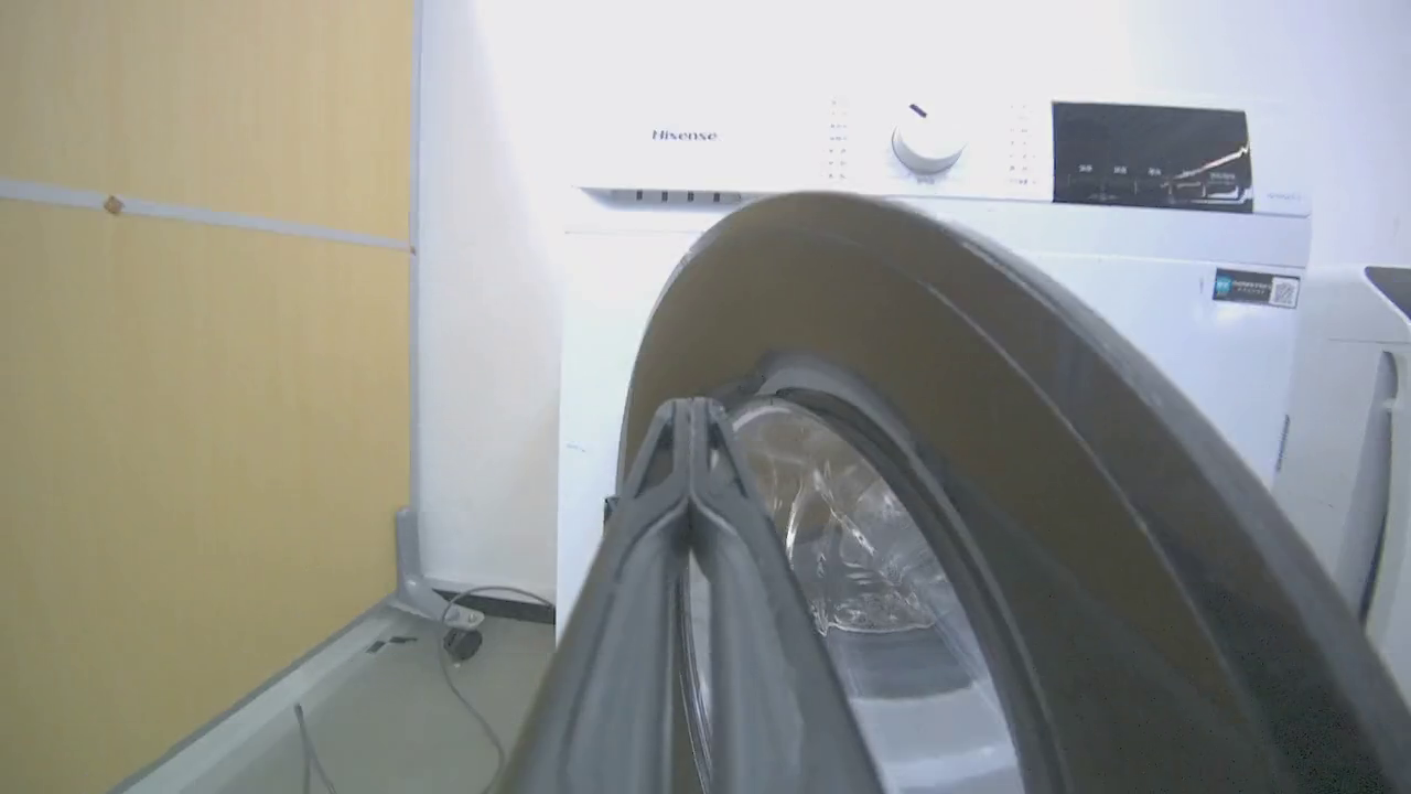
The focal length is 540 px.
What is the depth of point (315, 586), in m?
0.910
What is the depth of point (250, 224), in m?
0.743
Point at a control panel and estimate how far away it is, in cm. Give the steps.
Location: (1145, 153)
Edge pixels: (1054, 151), (1252, 162)
Apparent size = sqrt((1252 - 1054)**2 + (162 - 151)**2) = 198 px
Real size ~ 15.5 cm
Depth = focal length * real size / apparent size = 540 * 15.5 / 198 = 42.3 cm
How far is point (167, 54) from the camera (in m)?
0.609
